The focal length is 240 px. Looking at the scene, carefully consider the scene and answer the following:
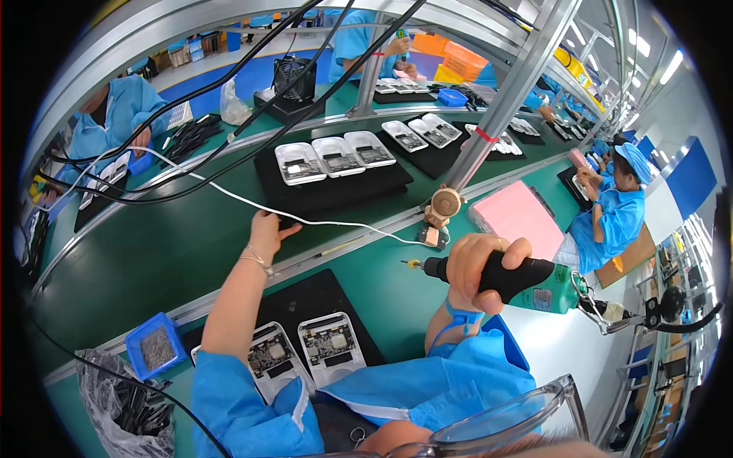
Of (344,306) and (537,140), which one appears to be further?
(537,140)

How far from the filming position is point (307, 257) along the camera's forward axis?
477mm

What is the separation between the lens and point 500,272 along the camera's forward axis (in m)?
0.176

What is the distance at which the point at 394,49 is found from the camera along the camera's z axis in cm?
69.0

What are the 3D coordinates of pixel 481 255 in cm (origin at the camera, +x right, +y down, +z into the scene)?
(9.2, 1.0, 18.4)

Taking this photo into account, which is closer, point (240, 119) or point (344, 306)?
point (344, 306)

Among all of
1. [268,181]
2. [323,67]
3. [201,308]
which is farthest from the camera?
[323,67]

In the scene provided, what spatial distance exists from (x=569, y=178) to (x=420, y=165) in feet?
2.971

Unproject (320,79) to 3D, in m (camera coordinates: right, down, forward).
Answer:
(-0.284, -0.887, 1.023)

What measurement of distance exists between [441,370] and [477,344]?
8.4 cm

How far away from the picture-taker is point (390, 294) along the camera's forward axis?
467 mm

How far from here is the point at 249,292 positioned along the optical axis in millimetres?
302

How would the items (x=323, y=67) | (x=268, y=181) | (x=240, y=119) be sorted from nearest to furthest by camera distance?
(x=268, y=181)
(x=240, y=119)
(x=323, y=67)

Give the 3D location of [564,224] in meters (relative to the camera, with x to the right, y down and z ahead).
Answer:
(0.982, -0.094, 0.905)

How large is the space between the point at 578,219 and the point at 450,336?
1102 millimetres

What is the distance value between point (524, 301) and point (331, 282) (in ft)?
1.183

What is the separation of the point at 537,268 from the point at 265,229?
1.344ft

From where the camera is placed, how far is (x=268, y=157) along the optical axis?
1.638ft

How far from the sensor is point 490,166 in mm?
772

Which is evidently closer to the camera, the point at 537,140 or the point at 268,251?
the point at 268,251

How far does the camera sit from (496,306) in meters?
0.172

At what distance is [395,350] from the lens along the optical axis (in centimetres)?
41.2

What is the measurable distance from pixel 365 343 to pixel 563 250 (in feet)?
3.577
